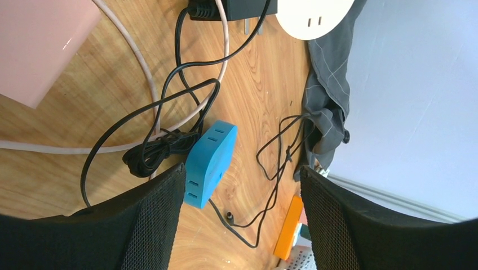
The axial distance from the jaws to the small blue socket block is 1.3cm.
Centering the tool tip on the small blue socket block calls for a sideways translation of 2.2cm to the left.
